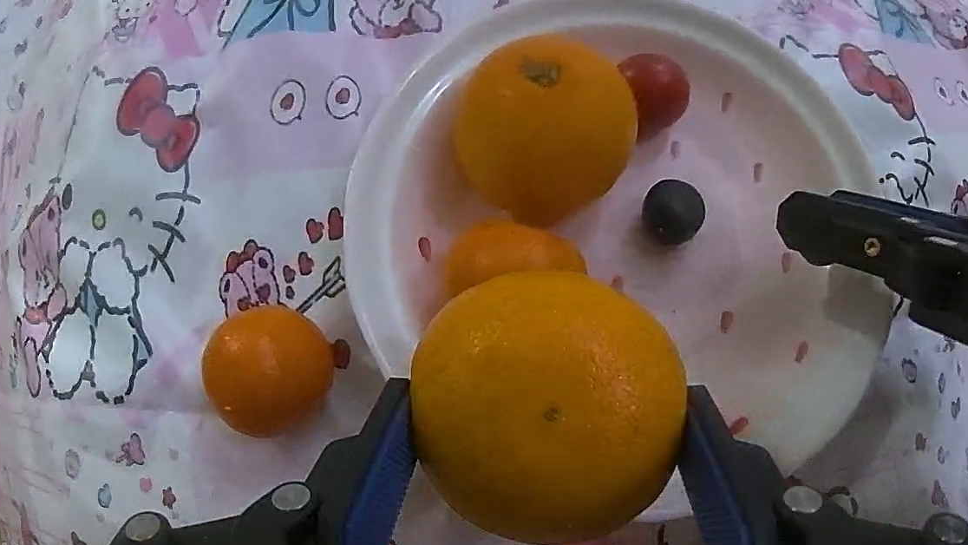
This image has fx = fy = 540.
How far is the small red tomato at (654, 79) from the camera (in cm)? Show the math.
Physical span ≈ 3.0 cm
Endpoints: (647, 52), (668, 127)
Span in pixels = √((668 - 647)² + (127 - 52)²) = 78 px
Distance = focal length × physical span / span in pixels = 540 × 3.0 / 78 = 20.8 cm
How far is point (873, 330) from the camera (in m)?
0.17
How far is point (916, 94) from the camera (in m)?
0.22
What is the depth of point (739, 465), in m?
0.09
